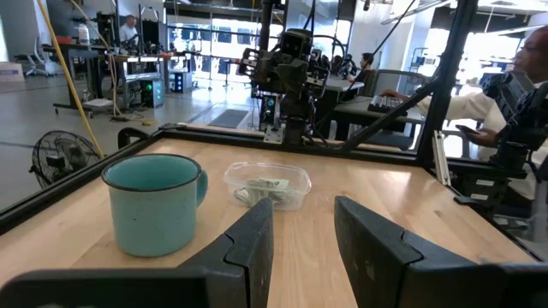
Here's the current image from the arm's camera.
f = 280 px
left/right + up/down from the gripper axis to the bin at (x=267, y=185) 26 mm to the left; 146 mm down.
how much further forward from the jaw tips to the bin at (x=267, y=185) 320 mm.
